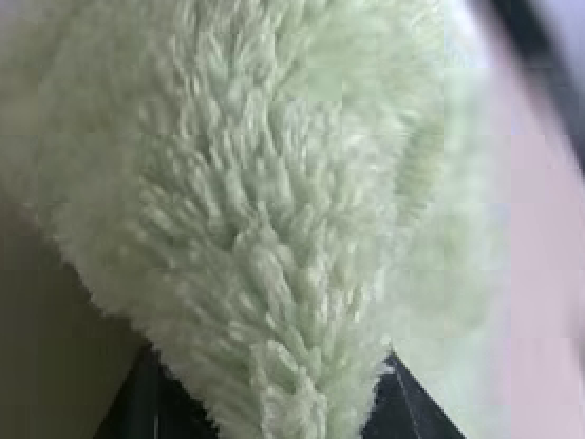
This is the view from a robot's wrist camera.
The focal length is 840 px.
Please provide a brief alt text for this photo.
Close-up of pale green plush material near a gripper.
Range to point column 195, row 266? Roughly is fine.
64 millimetres
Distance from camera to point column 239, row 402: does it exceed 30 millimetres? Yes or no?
yes
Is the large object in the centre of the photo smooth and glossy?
No, it is fluffy.
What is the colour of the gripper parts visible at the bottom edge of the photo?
Black.
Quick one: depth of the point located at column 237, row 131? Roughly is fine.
68 millimetres
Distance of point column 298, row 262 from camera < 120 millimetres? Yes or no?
yes
